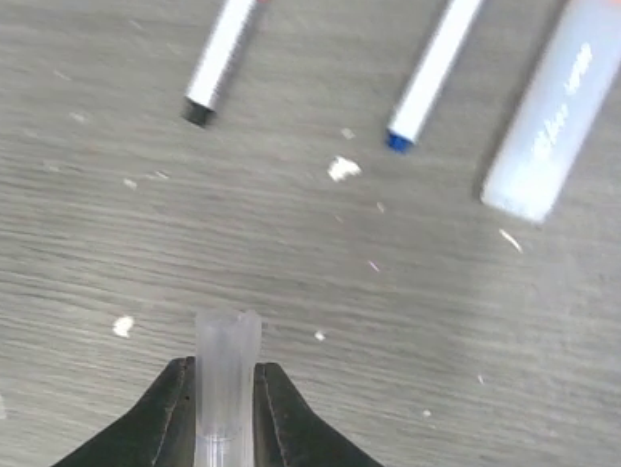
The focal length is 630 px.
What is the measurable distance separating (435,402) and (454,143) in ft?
0.31

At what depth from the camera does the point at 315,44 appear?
23.9cm

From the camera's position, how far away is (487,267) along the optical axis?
236mm

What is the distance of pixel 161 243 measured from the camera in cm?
24.6

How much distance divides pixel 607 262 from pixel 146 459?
197 mm

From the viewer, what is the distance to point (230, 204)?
0.24 meters

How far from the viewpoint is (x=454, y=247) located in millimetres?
237

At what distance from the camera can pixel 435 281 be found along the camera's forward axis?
238 millimetres

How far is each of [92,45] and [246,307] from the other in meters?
0.12

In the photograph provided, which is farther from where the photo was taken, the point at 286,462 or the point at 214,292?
the point at 214,292

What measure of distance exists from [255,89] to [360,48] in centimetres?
4.0

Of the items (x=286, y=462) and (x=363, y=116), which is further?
(x=363, y=116)

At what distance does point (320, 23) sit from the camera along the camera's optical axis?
0.784 feet

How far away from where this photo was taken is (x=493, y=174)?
226 millimetres

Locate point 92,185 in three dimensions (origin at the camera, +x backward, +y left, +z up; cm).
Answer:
(-24.8, 8.8, 2.0)

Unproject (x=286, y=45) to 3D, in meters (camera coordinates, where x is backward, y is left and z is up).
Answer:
(-0.240, 0.009, 0.068)

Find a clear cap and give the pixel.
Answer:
(227, 332)
